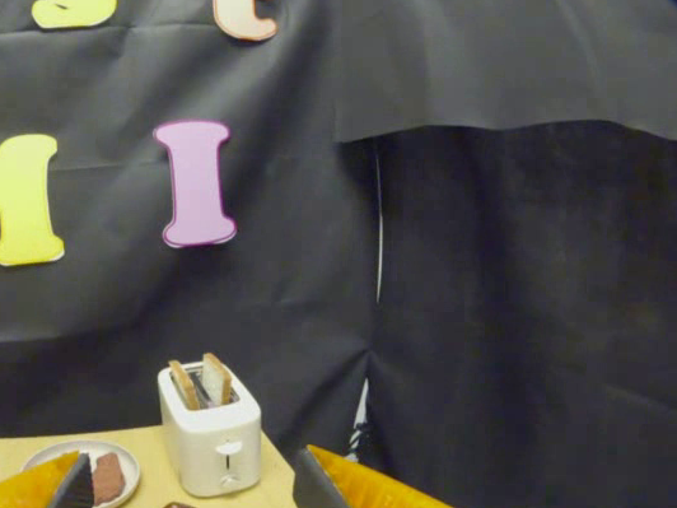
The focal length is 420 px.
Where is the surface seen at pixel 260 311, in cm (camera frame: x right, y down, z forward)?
(-18.4, 15.4, 95.6)

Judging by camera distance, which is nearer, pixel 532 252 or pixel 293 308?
pixel 532 252

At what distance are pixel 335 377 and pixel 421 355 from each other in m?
0.25

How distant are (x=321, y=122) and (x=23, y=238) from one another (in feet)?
2.59

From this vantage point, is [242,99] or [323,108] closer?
[242,99]

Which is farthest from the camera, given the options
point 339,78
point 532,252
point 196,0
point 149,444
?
point 339,78

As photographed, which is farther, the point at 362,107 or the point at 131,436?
the point at 362,107

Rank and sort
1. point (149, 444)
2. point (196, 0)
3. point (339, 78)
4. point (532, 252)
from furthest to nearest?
point (339, 78) → point (196, 0) → point (532, 252) → point (149, 444)

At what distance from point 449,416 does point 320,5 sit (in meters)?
1.30

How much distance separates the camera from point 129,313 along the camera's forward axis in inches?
30.65

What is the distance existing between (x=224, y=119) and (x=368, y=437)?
1.04 metres

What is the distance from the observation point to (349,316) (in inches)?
42.74

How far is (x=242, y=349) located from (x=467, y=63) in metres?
0.90

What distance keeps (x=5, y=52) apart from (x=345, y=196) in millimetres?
919

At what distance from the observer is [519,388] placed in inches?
29.85

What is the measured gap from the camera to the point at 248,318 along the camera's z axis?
0.94 m

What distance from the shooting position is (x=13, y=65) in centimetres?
60.3

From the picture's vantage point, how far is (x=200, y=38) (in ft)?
2.83

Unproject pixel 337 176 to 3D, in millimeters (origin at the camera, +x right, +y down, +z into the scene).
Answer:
(8, -227, 1067)

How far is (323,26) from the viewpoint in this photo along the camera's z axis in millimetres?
1060

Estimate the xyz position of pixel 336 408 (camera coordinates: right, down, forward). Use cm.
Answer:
(1.8, 48.3, 109.8)

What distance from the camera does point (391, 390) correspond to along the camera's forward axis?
1053 mm

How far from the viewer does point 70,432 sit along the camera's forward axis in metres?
0.70
